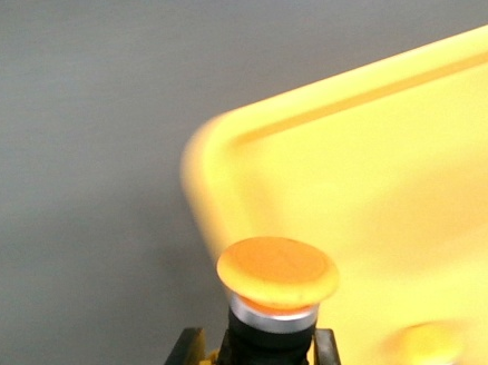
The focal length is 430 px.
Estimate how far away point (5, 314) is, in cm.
31.1
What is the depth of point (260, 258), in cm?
14.2
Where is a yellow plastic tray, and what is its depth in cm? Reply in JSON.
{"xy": [456, 170], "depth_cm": 28.6}
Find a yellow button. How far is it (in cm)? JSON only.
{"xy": [280, 274], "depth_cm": 13.3}
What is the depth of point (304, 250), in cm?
14.9
